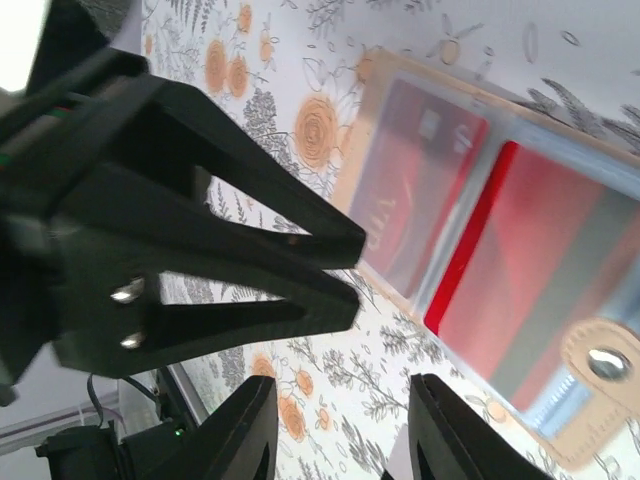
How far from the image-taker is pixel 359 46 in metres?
0.215

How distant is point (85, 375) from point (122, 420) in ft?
0.332

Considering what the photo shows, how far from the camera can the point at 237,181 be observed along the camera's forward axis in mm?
137

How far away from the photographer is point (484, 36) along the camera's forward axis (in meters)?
0.161

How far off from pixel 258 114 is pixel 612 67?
0.222m

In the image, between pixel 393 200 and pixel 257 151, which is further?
pixel 393 200

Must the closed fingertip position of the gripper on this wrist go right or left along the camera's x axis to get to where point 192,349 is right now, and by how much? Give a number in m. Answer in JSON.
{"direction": "left", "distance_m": 0.045}

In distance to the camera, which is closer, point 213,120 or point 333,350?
point 213,120

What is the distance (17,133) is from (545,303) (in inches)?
6.29

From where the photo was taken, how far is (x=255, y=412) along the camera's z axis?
0.074 m

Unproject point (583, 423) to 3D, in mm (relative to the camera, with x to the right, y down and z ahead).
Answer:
(89, 62, 140)

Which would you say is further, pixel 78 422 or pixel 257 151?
pixel 78 422

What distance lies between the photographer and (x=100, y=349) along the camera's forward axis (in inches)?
4.92

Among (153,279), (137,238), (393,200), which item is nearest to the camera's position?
(137,238)

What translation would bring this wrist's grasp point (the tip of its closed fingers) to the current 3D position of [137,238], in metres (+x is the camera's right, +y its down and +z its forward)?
(-0.047, -0.035, 0.004)

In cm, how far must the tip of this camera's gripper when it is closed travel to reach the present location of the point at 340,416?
18.1

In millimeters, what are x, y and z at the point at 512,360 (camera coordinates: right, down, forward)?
(70, 44, 153)

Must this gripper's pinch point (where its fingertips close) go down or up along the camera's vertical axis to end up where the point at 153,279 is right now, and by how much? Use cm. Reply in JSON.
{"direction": "up", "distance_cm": 2.4}

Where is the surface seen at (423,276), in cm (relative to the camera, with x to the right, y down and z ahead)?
(4.5, 1.6, 18.6)

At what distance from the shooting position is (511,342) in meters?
0.153

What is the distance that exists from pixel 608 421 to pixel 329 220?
0.113 metres

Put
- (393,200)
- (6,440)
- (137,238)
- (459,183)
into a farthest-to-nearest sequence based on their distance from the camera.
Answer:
(6,440) > (393,200) > (459,183) > (137,238)

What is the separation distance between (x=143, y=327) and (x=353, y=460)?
0.181m

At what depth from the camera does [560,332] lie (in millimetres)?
138

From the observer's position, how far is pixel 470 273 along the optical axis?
0.540 ft

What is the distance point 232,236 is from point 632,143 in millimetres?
122

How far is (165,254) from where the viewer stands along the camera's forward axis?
102 millimetres
